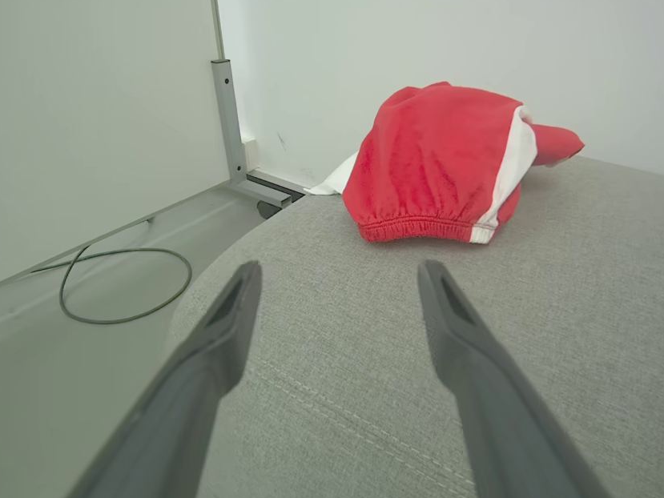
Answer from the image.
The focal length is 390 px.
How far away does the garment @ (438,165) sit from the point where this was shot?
Looking through the camera, the garment @ (438,165) is about 30.4cm away.
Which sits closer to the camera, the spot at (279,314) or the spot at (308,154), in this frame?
For the spot at (279,314) versus the spot at (308,154), closer to the camera is the spot at (279,314).
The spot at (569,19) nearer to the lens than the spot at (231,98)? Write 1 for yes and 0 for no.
1
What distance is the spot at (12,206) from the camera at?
Judging by eye, the spot at (12,206) is 63.2cm from the camera.
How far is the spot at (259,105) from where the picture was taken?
Relative to the camera, the spot at (259,105) sits at a depth of 101.8cm.
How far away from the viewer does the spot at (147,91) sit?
Along the camera's viewing axis, the spot at (147,91) is 76.4cm out.
